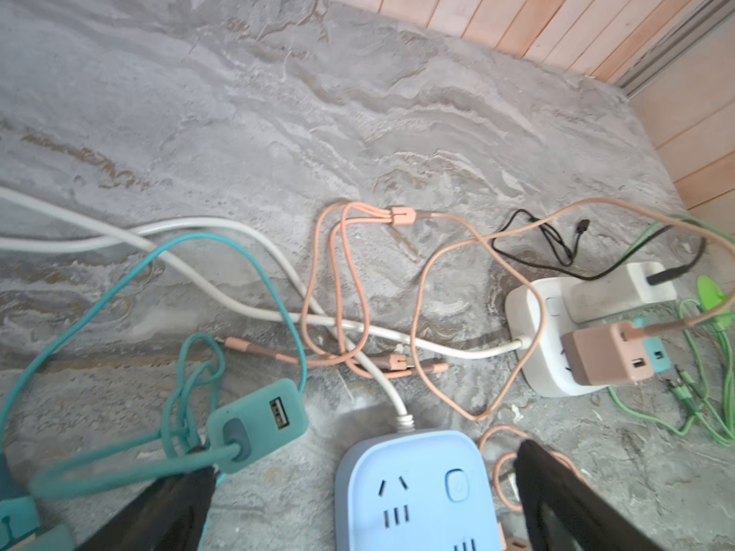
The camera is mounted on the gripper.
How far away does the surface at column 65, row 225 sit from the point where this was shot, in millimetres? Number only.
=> 186
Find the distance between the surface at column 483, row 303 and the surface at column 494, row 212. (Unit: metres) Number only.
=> 0.107
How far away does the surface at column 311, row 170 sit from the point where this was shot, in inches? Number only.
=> 10.6
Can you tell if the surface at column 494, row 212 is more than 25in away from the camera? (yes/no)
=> no
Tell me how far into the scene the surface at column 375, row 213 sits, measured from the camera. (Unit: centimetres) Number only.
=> 27.1
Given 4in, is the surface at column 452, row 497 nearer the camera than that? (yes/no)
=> no
